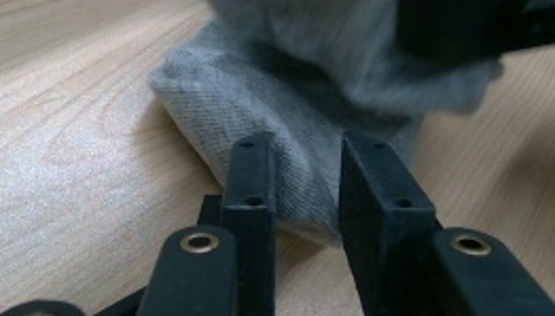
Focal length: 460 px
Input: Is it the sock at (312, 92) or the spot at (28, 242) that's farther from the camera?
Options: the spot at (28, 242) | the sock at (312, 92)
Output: the sock at (312, 92)
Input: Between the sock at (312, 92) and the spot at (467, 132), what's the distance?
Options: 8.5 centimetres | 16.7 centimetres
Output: 8.5 centimetres
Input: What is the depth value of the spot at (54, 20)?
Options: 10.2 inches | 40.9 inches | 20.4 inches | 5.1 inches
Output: 5.1 inches
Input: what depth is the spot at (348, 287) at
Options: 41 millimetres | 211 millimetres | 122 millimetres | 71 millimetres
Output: 122 millimetres
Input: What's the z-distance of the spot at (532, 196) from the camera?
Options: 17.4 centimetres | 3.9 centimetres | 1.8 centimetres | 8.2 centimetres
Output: 17.4 centimetres
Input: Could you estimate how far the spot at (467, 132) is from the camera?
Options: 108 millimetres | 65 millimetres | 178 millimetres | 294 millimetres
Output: 178 millimetres
